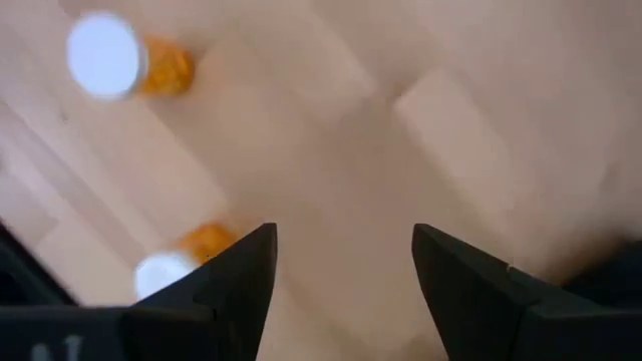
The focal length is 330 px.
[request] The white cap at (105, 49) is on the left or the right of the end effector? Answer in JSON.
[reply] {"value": "left"}
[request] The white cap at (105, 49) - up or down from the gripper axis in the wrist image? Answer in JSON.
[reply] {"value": "up"}
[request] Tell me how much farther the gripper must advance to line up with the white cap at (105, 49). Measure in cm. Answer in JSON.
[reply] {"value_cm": 9.5}
